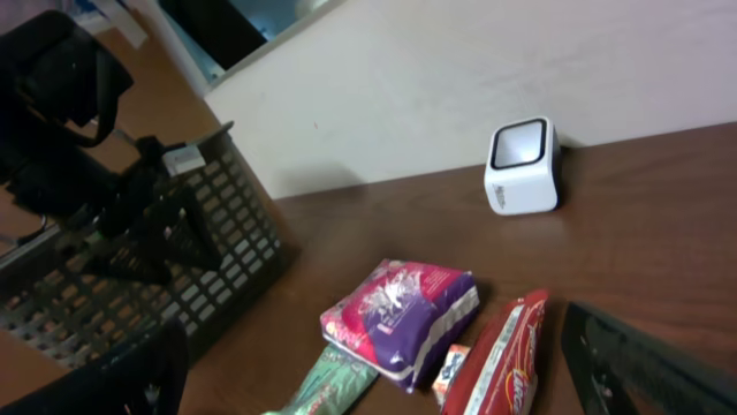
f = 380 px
The Euclidean distance from the gripper fingertips to the small teal snack packet is 30.8 centimeters.
